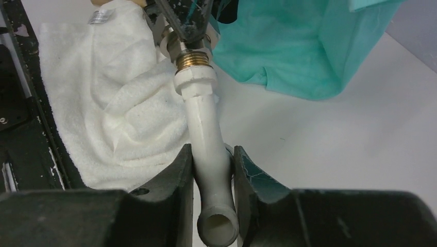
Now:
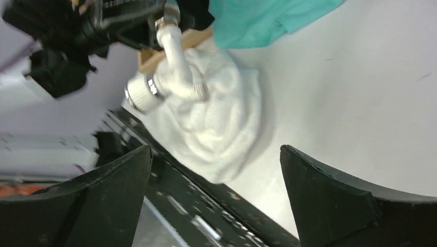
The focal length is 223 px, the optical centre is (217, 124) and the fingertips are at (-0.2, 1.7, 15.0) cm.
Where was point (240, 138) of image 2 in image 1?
[158, 159]
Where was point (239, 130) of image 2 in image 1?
[164, 151]
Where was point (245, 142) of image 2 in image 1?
[160, 166]
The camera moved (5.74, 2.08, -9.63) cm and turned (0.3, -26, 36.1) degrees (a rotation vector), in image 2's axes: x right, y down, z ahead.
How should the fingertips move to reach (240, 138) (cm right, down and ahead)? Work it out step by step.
In image 1: (158, 159)
Lens distortion: small
With the camera's turn undone = (158, 159) rotated by (-0.3, 26, -36.1) degrees = (287, 157)
Shift in x = 287 - 240 = 47 px
Pixels from centre = 287 - 217 = 70 px
Depth = (focal length * move right - pixels from centre * move ahead) / shift = (223 * 5.74 - 70 * (-9.63)) / 47 = (1280.02 - (-674.1)) / 47 = 1954.12 / 47 = 41.6 cm
Right of the camera ~ 4.4 cm
Down from the camera ~ 2.7 cm
From the fingertips = (right, down, depth) - fingertips = (4.4, 2.7, 41.6) - (-0.2, 1.7, 15.0) = (4.6, 1.0, 26.6) cm
Between the fingers? no
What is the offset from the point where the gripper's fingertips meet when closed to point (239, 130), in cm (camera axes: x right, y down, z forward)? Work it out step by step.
In image 1: (164, 151)
Lens distortion: small
With the camera's turn undone = (164, 151) rotated by (-0.3, 26, -36.1) degrees = (287, 147)
Shift in x = 287 - 239 = 48 px
Pixels from centre = 287 - 217 = 70 px
Depth = (focal length * move right - pixels from centre * move ahead) / shift = (223 * 5.74 - 70 * (-9.63)) / 48 = (1280.02 - (-674.1)) / 48 = 1954.12 / 48 = 40.7 cm
Right of the camera = (x - centre x) * depth / focal length = (239 - 217) * 40.7 / 223 = 4.0 cm
Down from the camera = (y - centre y) * depth / focal length = (130 - 124) * 40.7 / 223 = 1.1 cm
From the fingertips = (right, down, depth) - fingertips = (4.0, 1.1, 40.7) - (-0.2, 1.7, 15.0) = (4.2, -0.6, 25.7) cm
Between the fingers? no
